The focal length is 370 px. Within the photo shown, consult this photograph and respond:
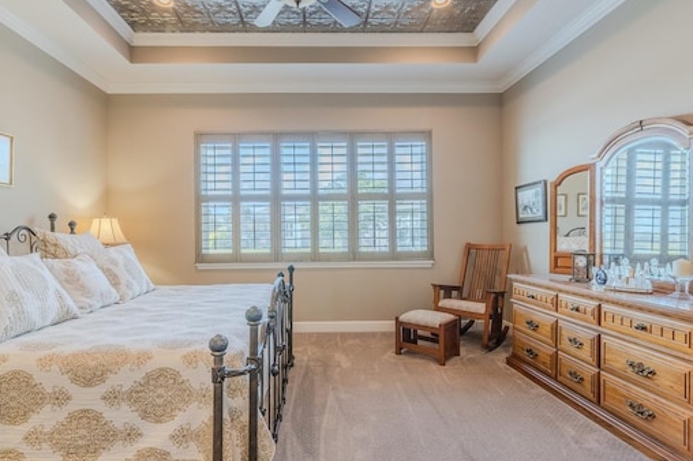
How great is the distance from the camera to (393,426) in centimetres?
240

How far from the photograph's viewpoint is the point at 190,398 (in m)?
1.43

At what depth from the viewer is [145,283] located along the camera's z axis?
300 centimetres

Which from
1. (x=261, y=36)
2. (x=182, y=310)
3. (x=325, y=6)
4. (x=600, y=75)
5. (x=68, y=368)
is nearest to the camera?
(x=68, y=368)

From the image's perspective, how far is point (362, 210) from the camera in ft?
15.2

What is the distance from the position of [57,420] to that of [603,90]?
415 cm

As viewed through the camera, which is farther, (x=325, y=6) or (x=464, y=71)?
(x=464, y=71)

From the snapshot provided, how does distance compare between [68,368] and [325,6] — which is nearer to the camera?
[68,368]

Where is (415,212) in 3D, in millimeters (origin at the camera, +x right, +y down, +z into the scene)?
(842, -227, 4687)

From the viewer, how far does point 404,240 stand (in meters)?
4.67

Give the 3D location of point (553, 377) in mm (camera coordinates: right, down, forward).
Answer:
(1561, 1119, 2929)

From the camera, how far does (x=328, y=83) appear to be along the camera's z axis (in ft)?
14.6

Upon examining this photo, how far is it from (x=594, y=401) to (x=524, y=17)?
306 cm

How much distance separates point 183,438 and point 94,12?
365cm

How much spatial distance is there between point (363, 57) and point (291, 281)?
2551 mm

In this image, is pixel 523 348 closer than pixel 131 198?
Yes

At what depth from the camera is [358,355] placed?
146 inches

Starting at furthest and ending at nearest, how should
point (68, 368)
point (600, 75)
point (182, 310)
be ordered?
point (600, 75) → point (182, 310) → point (68, 368)

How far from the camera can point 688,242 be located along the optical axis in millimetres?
2383

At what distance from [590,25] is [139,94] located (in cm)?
466

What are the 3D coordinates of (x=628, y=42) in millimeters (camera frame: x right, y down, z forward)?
(2102, -1408, 2927)

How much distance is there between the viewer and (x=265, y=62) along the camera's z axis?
3937 millimetres

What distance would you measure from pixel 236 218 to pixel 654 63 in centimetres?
403
